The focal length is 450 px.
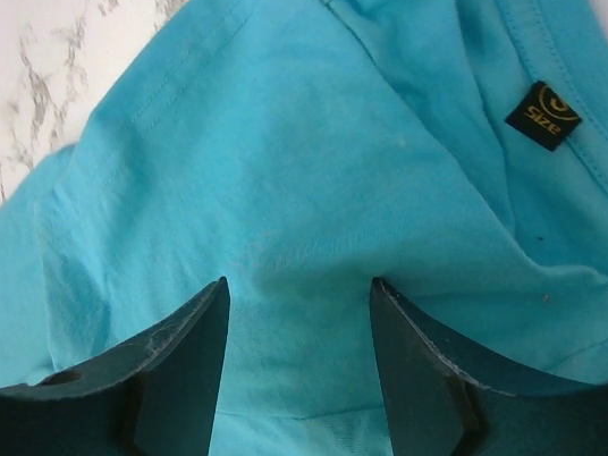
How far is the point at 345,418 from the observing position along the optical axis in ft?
0.497

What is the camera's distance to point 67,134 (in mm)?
221

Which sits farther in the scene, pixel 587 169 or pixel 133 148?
pixel 133 148

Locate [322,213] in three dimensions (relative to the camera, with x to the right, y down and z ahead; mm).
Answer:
(6, -5, 147)

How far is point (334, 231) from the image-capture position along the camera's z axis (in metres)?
0.145

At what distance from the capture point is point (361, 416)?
0.150 m

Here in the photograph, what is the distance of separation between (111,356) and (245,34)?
12.8 centimetres

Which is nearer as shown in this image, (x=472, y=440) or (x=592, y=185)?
(x=472, y=440)

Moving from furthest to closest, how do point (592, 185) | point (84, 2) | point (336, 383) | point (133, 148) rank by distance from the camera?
1. point (84, 2)
2. point (133, 148)
3. point (336, 383)
4. point (592, 185)

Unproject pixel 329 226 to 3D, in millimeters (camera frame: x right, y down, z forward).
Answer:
(8, -1, 146)

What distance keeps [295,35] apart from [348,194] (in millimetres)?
61

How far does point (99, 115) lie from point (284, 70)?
83 mm

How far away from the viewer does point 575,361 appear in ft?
0.417

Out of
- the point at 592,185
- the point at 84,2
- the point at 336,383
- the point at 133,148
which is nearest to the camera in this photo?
the point at 592,185

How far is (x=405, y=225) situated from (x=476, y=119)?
0.039m

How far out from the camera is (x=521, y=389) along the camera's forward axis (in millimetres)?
62

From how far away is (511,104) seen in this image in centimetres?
13.5

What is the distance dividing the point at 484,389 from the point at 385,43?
117 millimetres

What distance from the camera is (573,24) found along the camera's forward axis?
12.9 centimetres

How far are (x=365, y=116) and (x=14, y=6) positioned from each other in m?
0.214

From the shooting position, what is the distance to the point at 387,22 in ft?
0.474

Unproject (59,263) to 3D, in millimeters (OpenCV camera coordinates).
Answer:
(-114, 17, 205)
